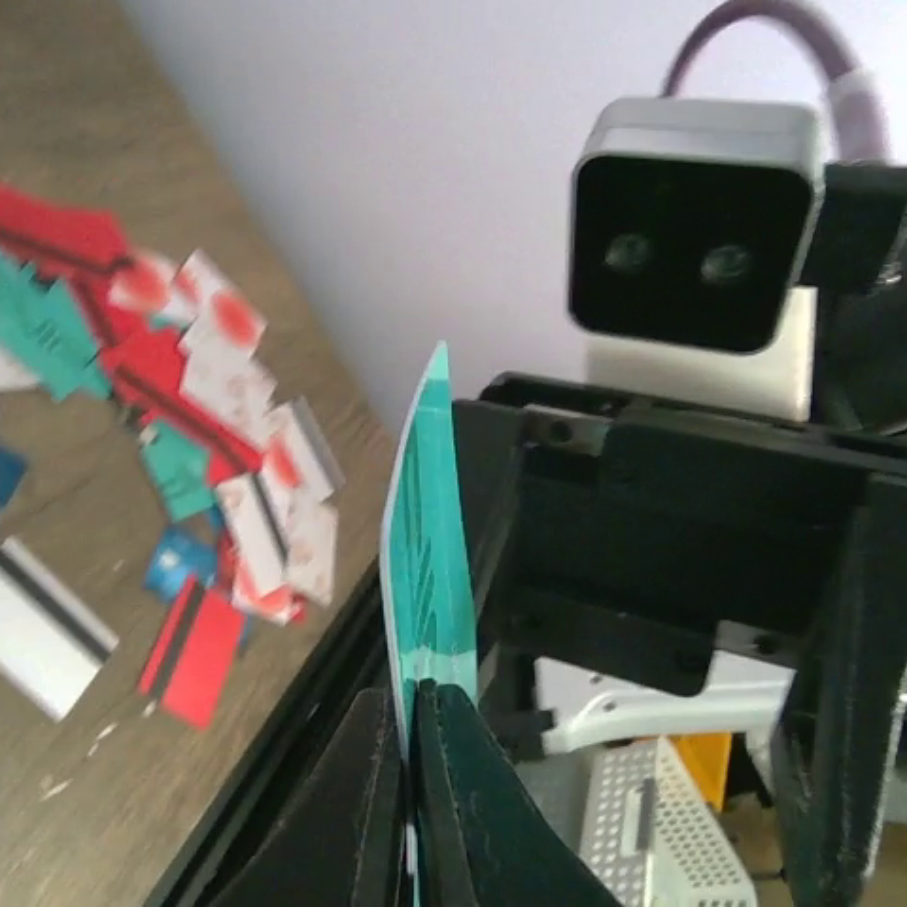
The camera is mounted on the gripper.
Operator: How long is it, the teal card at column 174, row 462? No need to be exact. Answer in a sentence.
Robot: From one end to the other, the teal card at column 174, row 462 is roughly 0.07m.
